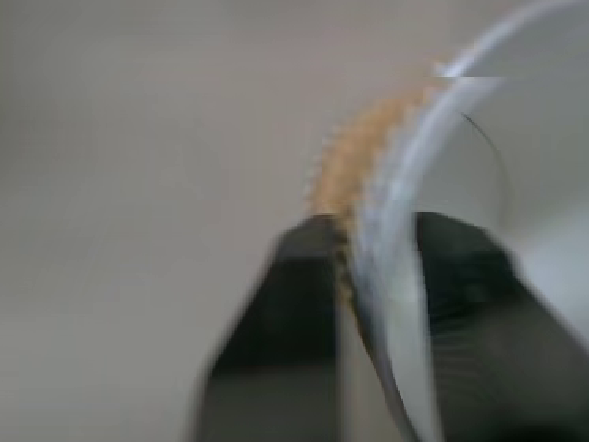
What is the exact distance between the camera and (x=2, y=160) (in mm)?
145

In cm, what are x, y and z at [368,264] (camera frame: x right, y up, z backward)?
(1.0, -0.6, -8.4)

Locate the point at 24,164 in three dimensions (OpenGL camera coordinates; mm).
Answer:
(-63, 13, -146)

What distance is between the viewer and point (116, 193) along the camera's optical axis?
15.1 cm

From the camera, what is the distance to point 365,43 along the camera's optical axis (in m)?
0.17

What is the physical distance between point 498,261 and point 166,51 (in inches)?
4.10

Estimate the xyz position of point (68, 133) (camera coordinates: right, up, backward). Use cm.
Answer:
(-5.3, 2.1, -14.7)

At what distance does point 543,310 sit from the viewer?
71 mm

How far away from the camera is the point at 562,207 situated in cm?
14.3

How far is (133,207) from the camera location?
152 millimetres

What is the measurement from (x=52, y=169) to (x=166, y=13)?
1.82 inches

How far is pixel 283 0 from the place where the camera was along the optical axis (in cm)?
15.8

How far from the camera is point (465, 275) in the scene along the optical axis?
75 mm

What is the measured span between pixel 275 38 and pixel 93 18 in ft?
0.15

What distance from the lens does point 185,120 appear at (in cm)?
15.4
